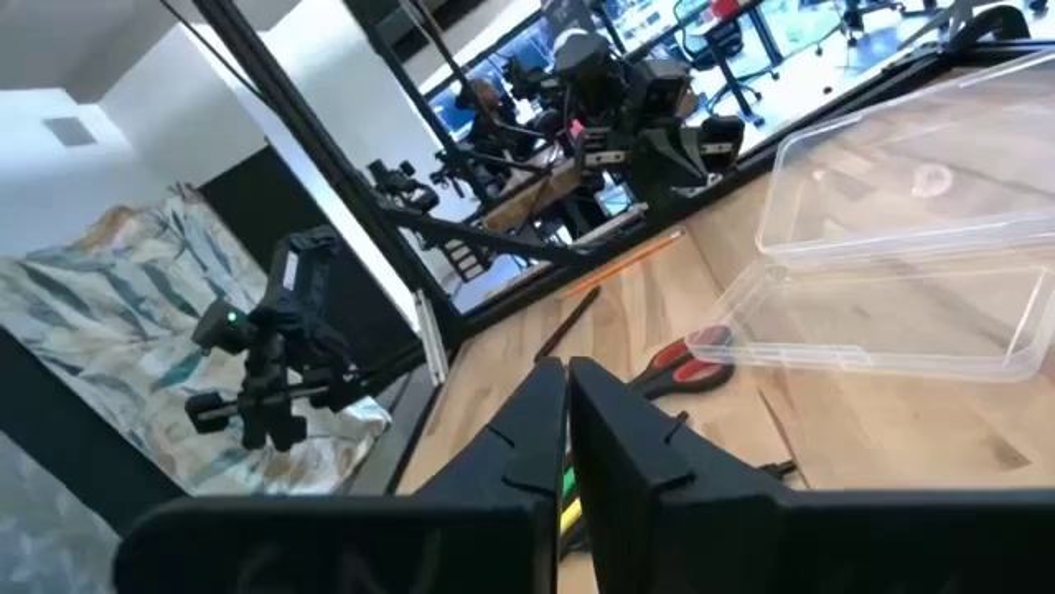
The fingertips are 192 mm off the table.
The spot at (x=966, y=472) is 0 mm above the table.
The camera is 244 mm above the table.
